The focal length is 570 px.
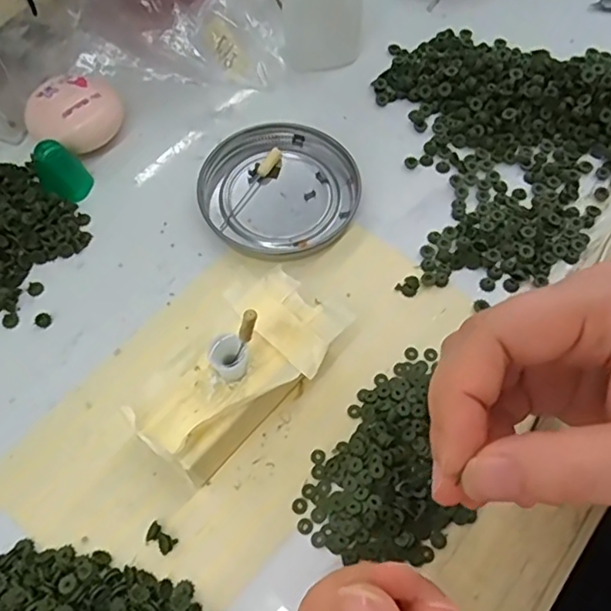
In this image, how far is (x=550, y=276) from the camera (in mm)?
269

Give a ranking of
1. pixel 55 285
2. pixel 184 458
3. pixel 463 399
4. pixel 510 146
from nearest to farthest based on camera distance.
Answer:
pixel 463 399, pixel 184 458, pixel 55 285, pixel 510 146

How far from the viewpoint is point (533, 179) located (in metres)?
0.294

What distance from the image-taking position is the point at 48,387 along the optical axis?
250 millimetres

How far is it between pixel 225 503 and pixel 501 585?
10.9cm

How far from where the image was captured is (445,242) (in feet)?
0.910

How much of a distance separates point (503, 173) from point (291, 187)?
0.361 ft

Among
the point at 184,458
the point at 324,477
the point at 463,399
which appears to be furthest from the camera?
the point at 324,477

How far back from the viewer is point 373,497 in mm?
224

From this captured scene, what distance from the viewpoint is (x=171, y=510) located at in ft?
0.737

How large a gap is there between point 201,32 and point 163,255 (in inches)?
5.87

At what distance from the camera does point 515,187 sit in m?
0.292

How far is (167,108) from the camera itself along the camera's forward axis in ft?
1.055

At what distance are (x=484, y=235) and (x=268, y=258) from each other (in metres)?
0.105

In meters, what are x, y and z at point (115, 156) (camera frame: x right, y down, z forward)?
(-0.103, -0.080, 0.310)

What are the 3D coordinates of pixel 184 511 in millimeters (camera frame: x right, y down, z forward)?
(-48, 81, 225)

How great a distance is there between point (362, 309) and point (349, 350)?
2.1cm

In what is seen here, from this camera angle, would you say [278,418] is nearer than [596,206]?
Yes

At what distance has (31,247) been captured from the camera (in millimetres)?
275

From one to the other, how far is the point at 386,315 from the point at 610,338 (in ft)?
0.368

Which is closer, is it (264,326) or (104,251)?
(264,326)

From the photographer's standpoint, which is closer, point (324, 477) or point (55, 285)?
point (324, 477)

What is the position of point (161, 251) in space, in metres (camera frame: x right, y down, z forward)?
(-0.070, -0.026, 0.279)
